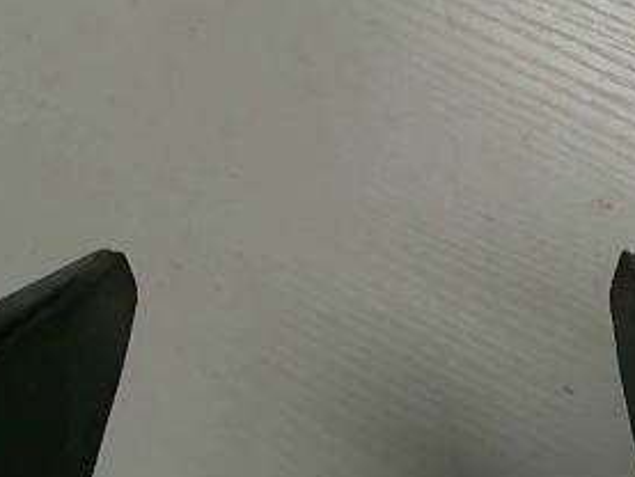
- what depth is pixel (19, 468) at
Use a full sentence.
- Pixel (19, 468) appears at a camera distance of 11.4 cm.
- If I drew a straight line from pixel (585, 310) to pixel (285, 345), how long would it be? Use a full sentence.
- From pixel (585, 310) to pixel (285, 345) it is 9.2 cm.
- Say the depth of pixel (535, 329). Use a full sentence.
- The distance between the camera and pixel (535, 329) comes out to 25.1 cm.
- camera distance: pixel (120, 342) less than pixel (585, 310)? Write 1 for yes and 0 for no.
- 1
